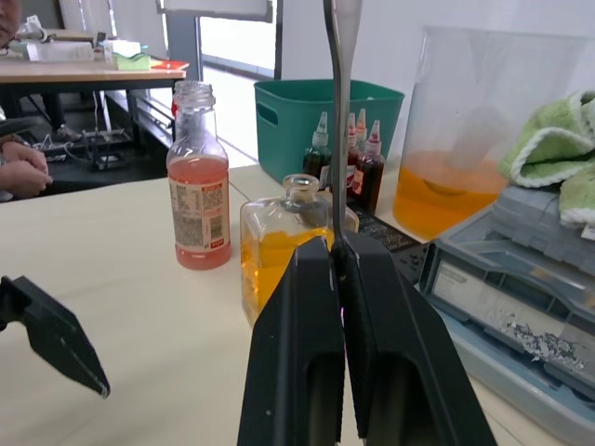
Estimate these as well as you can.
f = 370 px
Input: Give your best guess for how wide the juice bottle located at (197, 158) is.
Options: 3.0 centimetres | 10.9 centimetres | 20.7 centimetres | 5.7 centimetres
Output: 5.7 centimetres
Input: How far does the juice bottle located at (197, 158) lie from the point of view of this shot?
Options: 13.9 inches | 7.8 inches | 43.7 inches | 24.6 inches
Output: 13.9 inches
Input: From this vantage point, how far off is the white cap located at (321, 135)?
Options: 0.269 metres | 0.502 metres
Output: 0.502 metres
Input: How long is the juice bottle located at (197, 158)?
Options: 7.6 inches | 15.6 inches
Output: 7.6 inches
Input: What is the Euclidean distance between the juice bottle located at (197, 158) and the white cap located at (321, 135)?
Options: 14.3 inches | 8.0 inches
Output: 8.0 inches
